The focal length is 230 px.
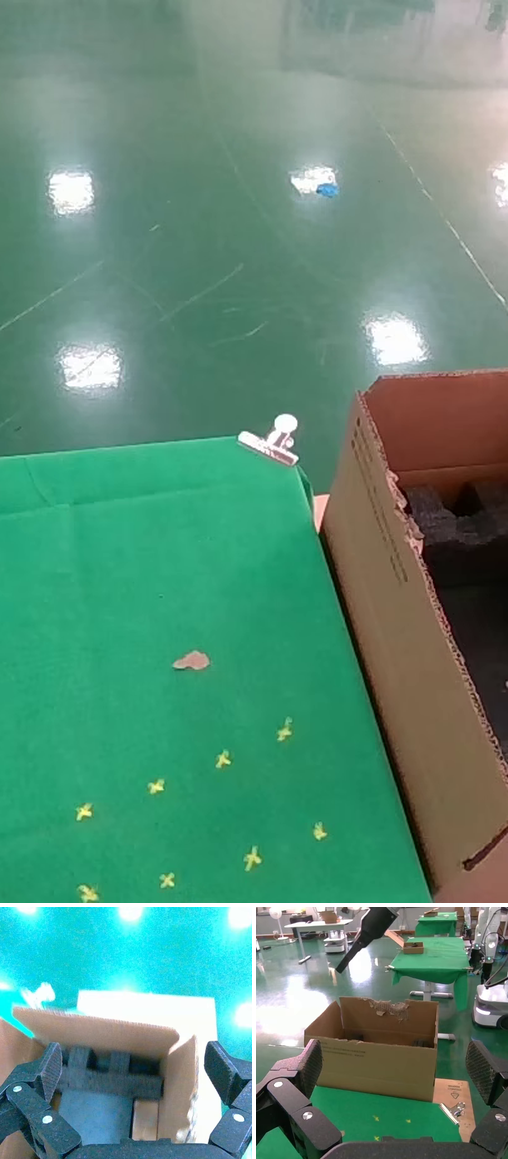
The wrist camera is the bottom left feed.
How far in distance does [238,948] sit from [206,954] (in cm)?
7.0

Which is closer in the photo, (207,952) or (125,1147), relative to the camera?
(125,1147)

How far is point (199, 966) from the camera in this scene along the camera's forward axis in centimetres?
48.2

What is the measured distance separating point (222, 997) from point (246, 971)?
8.0 centimetres

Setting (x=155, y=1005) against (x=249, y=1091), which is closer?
(x=249, y=1091)

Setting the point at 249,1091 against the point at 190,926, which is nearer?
the point at 249,1091

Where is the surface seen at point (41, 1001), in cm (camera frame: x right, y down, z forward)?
(-17.4, -6.5, 46.4)

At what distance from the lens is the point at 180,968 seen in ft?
1.578

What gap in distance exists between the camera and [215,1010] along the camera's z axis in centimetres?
46.2

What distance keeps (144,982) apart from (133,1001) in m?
0.046

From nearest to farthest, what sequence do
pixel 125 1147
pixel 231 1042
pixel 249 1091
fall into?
pixel 125 1147 < pixel 249 1091 < pixel 231 1042

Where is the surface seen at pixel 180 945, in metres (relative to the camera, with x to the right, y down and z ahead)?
(0.117, -0.186, 0.493)

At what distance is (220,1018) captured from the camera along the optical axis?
45.8cm

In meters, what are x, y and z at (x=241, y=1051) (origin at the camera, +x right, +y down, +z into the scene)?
(0.221, 0.036, 0.443)

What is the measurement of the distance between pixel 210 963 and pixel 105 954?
221 mm

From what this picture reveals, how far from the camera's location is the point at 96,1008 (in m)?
0.459

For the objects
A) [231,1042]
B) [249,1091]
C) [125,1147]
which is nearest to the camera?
[125,1147]

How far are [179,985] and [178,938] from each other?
10.8 cm

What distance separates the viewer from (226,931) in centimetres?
50.1

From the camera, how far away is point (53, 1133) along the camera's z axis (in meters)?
0.075

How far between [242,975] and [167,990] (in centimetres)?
16.0

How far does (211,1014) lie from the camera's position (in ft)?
1.504

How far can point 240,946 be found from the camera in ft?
1.620
